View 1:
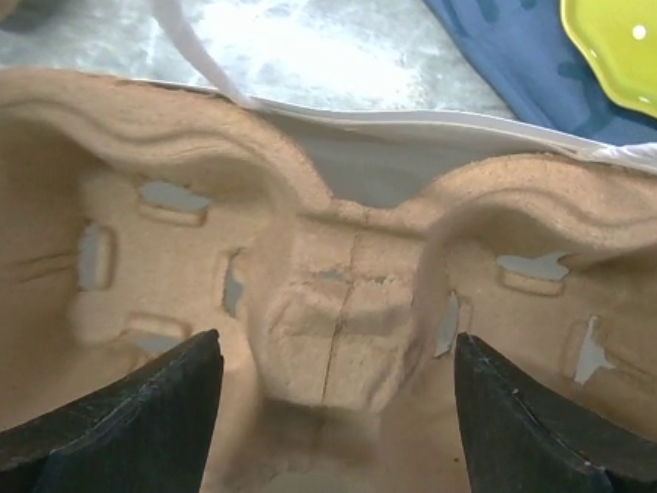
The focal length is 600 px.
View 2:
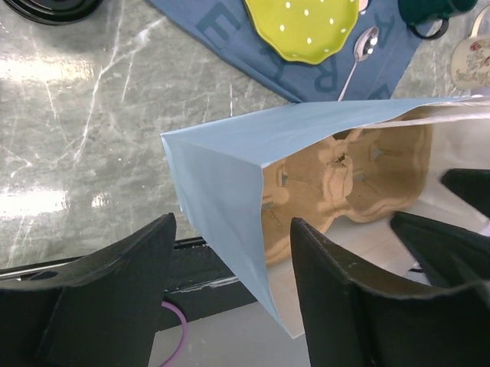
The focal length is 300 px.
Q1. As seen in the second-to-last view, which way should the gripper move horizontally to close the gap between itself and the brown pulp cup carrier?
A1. left

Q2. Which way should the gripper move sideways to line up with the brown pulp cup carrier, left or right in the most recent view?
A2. right

